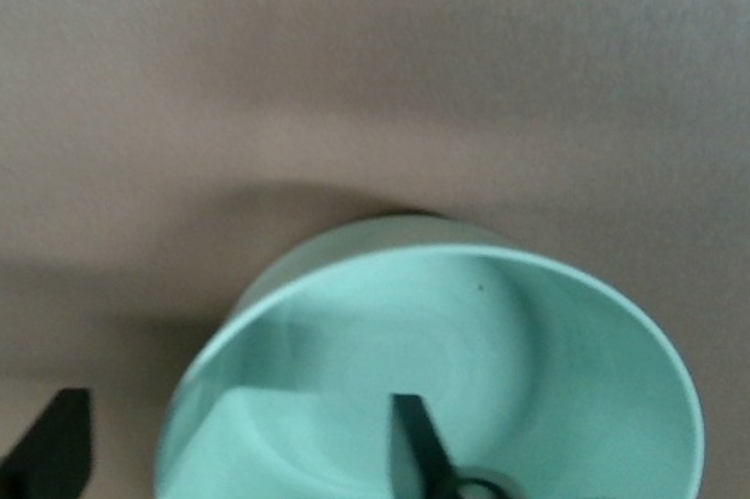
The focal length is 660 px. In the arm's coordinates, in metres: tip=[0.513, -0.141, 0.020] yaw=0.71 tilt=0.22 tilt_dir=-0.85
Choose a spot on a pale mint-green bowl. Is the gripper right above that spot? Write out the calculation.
Pale mint-green bowl: pixel (551, 382)
Spot straight below the gripper: (244, 391)
Error right in the image: about 0.085 m
Error up in the image: about 0.002 m
Image right, in the arm's axes = (cos(yaw), sin(yaw)) = (cos(0.71), sin(0.71)) = (0.758, 0.652)
Image up, in the arm's axes = (-sin(yaw), cos(yaw)) = (-0.652, 0.758)
Move = error right * image right + error up * image up = 0.085 * (0.758, 0.652) + 0.002 * (-0.652, 0.758) = (0.063, 0.057) m
Goal = tip + move = (0.513, -0.141) + (0.063, 0.057) = (0.576, -0.084) m
Distance to move = sqrt(0.063^2 + 0.057^2) = 0.085 m
Lined up (within 0.02 m)? 0.085 >= 0.02, so no
